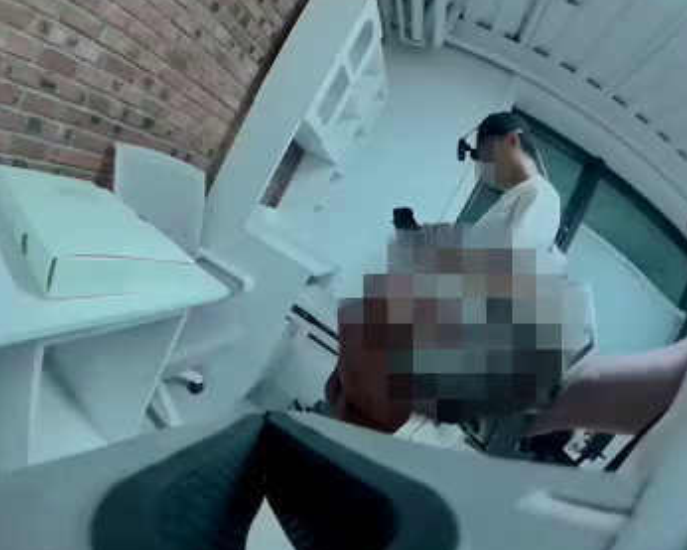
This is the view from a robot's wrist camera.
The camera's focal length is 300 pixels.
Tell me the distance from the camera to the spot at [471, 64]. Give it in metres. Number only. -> 2.13
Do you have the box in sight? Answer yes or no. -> Yes
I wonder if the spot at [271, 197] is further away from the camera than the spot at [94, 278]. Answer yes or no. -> Yes
